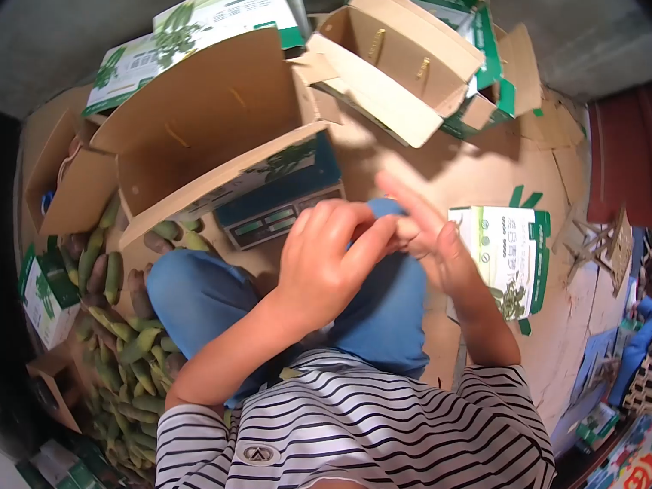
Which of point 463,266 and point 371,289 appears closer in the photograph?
point 463,266

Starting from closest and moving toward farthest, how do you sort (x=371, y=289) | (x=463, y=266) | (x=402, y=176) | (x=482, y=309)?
(x=463, y=266) → (x=482, y=309) → (x=371, y=289) → (x=402, y=176)

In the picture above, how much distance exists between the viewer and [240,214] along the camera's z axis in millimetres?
644

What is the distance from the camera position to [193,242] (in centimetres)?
71.1

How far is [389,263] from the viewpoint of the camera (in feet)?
0.97

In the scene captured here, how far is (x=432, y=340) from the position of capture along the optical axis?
33.56 inches

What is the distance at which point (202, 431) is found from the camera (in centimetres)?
21.4

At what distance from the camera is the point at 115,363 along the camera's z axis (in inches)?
27.29

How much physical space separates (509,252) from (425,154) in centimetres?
38.9

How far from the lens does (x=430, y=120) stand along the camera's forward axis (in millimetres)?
491

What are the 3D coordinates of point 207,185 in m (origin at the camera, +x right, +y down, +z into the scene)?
(-0.154, -0.078, 0.315)

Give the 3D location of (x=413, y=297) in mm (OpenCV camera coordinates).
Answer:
(113, 67, 324)

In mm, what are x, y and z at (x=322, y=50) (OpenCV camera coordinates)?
(-5, -426, 465)

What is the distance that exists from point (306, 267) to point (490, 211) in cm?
65.1

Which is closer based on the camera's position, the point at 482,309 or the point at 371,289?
the point at 482,309

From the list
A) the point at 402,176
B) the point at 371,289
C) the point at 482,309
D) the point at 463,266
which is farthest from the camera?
the point at 402,176

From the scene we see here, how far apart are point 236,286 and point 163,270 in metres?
0.13

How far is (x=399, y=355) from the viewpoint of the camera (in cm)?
38.1

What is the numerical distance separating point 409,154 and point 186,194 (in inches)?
25.30

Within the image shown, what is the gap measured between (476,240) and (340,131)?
49.5cm

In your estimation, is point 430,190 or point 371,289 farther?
point 430,190

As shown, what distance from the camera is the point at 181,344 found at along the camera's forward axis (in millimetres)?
340

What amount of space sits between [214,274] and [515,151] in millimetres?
1050
